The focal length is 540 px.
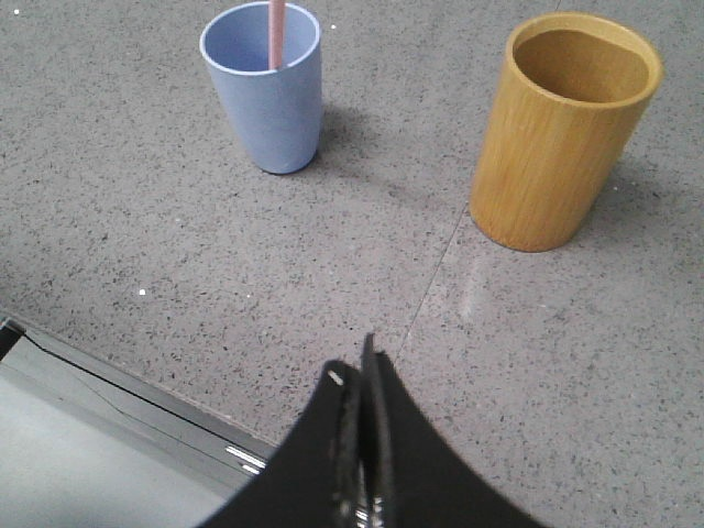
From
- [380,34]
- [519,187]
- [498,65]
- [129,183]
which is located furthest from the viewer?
[380,34]

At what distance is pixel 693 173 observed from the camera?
0.415m

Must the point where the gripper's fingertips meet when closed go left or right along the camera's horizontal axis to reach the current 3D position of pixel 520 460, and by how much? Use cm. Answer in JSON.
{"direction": "right", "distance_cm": 9.3}

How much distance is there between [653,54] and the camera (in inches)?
11.48

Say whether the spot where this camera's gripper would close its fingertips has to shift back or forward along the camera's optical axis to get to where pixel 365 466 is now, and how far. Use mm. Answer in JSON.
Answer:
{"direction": "back", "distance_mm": 18}

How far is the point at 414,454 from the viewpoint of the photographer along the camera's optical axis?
0.251 feet

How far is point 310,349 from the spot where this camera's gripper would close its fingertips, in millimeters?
232

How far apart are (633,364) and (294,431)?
31.0 cm

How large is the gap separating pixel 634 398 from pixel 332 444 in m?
0.300

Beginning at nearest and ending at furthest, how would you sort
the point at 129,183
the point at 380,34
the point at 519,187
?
the point at 519,187 → the point at 129,183 → the point at 380,34

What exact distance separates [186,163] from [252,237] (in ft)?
0.315

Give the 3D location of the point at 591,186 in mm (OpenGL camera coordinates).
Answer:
(144, 38, -323)

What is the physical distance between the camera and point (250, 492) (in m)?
0.069

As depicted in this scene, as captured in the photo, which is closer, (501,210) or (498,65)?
(501,210)

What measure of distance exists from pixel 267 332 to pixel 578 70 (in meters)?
0.253

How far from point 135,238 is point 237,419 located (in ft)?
0.529

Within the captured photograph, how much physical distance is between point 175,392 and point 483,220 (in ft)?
0.757

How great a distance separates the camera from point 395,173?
1.397ft

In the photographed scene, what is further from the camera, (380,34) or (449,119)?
(380,34)

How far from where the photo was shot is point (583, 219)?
0.367 meters

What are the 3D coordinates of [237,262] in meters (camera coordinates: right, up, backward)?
(-0.079, -0.008, -0.384)

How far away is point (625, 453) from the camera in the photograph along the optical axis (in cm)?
30.3

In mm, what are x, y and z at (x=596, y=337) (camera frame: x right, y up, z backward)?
(156, -54, -343)

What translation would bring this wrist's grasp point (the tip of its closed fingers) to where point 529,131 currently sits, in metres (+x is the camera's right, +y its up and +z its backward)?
(0.095, 0.097, -0.178)

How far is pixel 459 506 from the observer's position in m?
0.064

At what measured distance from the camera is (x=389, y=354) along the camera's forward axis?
0.341 m

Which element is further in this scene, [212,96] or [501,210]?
[212,96]
